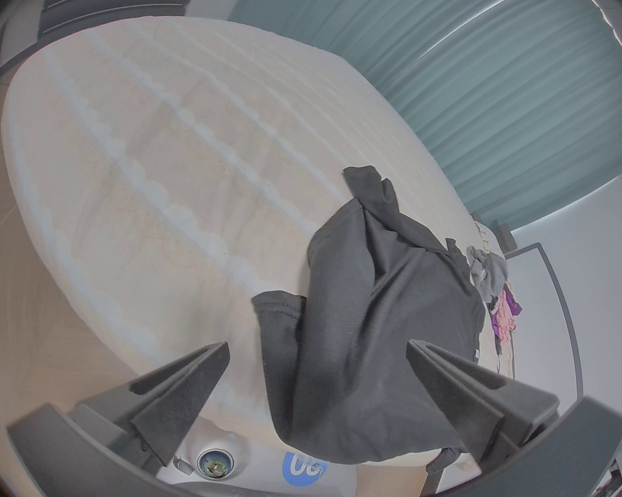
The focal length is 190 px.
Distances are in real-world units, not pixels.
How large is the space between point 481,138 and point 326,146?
1669mm

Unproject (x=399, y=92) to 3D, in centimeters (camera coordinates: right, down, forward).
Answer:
(65.7, -119.2, 114.6)

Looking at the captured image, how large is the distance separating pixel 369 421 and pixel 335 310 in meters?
0.114

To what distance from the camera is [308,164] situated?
22.8 cm

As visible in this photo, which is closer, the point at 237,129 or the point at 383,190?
the point at 237,129

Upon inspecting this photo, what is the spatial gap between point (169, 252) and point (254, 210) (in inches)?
2.97

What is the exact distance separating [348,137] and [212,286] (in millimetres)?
342

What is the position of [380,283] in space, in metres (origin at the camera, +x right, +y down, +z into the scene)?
(0.079, 0.040, 0.212)

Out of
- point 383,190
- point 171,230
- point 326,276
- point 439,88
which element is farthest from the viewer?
point 439,88

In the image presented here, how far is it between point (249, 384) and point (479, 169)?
6.440 feet

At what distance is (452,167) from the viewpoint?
1323mm

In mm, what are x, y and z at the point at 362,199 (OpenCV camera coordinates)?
(68, -66, 250)

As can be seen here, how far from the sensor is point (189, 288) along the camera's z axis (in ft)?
0.366

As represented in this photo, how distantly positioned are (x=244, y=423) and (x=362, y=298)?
143 mm

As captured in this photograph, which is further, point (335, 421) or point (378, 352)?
point (378, 352)

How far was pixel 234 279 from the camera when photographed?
0.429ft

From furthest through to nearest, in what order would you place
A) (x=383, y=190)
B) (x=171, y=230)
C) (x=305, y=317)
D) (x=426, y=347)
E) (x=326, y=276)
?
(x=383, y=190), (x=326, y=276), (x=305, y=317), (x=171, y=230), (x=426, y=347)

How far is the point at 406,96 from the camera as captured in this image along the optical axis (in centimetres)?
114.2

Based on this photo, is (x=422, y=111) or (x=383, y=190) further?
(x=422, y=111)

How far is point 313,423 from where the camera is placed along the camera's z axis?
113 mm

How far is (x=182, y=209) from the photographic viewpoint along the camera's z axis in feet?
0.411

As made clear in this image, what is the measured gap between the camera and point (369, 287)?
194 mm

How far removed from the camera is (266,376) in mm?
112
